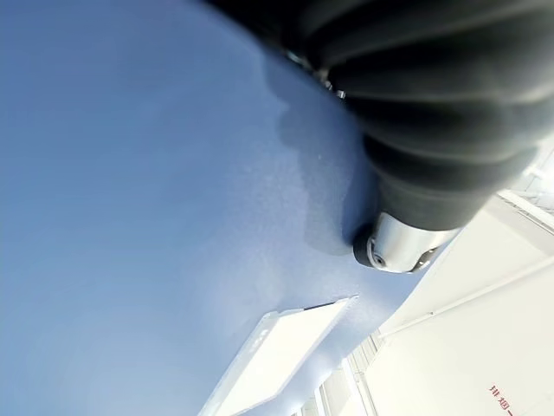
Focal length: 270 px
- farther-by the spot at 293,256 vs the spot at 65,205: 5.1 centimetres.
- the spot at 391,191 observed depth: 7.7 centimetres.
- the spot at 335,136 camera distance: 8.3 centimetres.
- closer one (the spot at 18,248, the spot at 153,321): The spot at 18,248.
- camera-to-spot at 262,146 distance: 7.2 centimetres.
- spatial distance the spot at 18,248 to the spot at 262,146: 6.2 centimetres.
